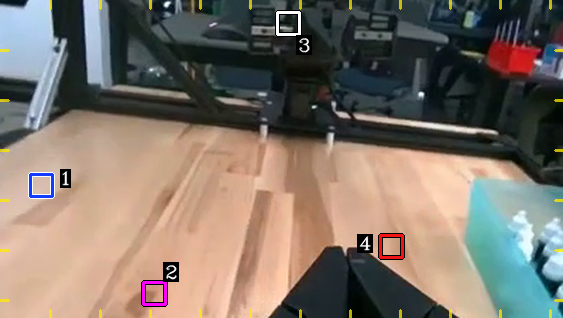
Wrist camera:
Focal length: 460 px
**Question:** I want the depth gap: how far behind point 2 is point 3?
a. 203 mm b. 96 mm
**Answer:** a.

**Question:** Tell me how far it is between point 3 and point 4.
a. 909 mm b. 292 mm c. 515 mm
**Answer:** b.

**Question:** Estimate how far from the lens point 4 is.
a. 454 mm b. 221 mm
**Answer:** a.

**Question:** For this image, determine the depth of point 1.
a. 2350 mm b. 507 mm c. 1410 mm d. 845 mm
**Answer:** b.

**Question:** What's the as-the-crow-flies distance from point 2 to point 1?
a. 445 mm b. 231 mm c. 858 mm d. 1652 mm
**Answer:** b.

